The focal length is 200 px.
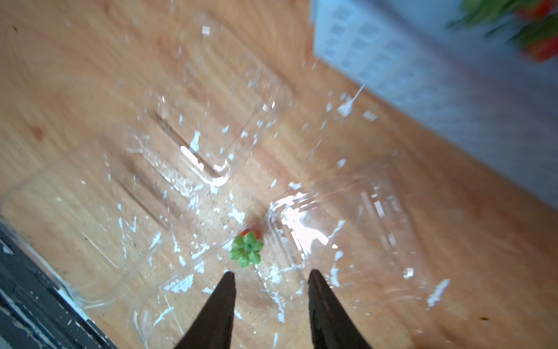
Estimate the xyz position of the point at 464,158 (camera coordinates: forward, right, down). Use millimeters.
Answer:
(160, 156, -9)

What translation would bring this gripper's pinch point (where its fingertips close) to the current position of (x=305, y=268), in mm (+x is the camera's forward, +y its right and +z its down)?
(91, 30, 35)

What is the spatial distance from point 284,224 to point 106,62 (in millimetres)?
223

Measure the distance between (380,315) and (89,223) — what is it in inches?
12.10

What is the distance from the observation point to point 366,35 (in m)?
0.107

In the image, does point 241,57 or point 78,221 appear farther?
point 78,221

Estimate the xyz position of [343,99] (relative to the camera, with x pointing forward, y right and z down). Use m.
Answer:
(0.166, 0.059, -0.056)

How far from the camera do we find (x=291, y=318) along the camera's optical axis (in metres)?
0.193

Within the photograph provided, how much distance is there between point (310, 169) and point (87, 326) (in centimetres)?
30.3

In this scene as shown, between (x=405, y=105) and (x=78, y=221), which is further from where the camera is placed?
(x=78, y=221)

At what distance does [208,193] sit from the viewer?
189 mm

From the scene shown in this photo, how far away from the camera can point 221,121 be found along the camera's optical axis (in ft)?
0.591

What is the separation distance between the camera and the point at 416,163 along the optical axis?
16.4 cm

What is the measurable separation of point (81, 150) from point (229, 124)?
16.0 cm

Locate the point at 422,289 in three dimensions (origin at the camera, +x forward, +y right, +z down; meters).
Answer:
(0.175, 0.134, 0.099)

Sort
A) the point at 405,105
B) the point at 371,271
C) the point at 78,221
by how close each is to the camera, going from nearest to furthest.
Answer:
the point at 405,105
the point at 371,271
the point at 78,221

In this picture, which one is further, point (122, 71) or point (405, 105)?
point (122, 71)

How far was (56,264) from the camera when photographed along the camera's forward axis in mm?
219

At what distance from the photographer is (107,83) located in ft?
0.621

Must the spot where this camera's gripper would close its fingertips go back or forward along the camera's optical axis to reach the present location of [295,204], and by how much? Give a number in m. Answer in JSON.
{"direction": "forward", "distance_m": 0.085}

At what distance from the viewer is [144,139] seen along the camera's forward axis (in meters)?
0.191

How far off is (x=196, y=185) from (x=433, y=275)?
229 mm

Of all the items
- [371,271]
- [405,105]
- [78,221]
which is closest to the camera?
[405,105]

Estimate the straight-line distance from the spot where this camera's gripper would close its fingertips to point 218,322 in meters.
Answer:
0.035

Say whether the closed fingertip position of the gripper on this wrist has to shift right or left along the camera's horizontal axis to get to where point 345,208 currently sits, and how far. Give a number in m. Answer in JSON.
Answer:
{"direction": "right", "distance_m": 0.063}

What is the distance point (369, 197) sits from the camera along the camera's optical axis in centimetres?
17.2

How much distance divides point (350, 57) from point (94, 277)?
0.321 meters
